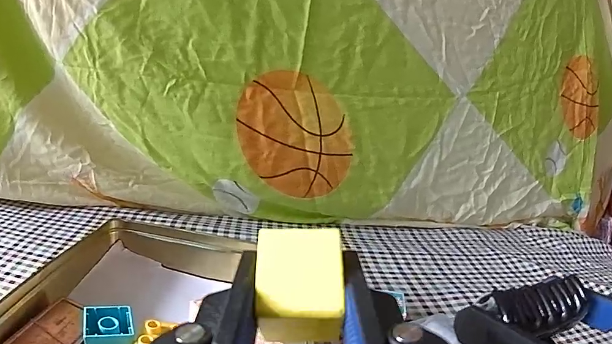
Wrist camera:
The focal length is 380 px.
- is a 1 centimetre opening between the fingers too small for the yellow block at (299, 278)? True or false?
= True
- In this image, would the teal brick at (106, 328) be right or left of the gold tin tray at (2, 318)?
= right
- Look at the brown wooden block at (43, 335): is the yellow block at (299, 278) to its left or its right in the photo?
= right
- Moving the gold tin tray at (2, 318) so it sits at the yellow block at (299, 278): farther from the camera, or closer to the camera?
= closer
- Is the yellow block at (299, 278) farther from or closer to the camera than the brown wooden block at (43, 335)? State which.
= closer
- To reach where the teal brick at (106, 328) sits, must the yellow block at (299, 278) move closer to the camera or farther from the camera?
= farther
